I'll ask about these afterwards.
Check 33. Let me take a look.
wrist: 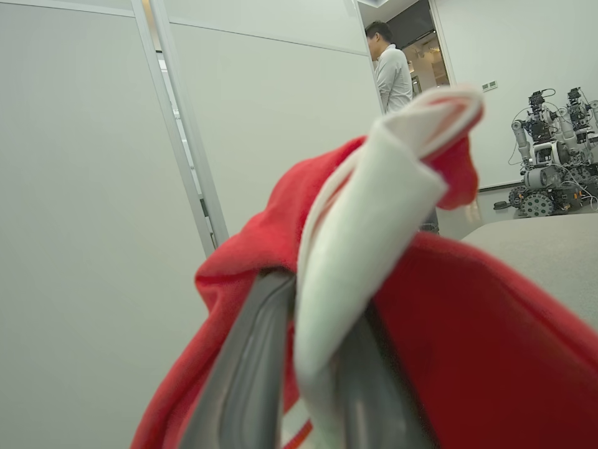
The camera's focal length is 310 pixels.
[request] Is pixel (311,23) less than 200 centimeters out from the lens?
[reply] Yep.
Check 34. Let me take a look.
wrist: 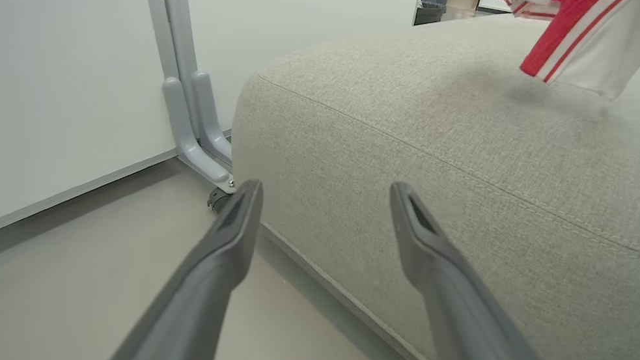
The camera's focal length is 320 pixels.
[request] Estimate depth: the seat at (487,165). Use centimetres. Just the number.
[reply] 27.0
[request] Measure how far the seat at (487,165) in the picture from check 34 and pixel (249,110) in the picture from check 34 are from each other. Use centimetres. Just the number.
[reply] 30.5
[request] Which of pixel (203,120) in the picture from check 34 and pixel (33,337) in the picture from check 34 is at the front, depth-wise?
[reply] pixel (33,337) in the picture from check 34
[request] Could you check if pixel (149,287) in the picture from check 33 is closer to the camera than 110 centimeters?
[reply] Yep.
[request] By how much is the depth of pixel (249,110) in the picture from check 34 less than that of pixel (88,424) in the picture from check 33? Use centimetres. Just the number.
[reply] 18.8
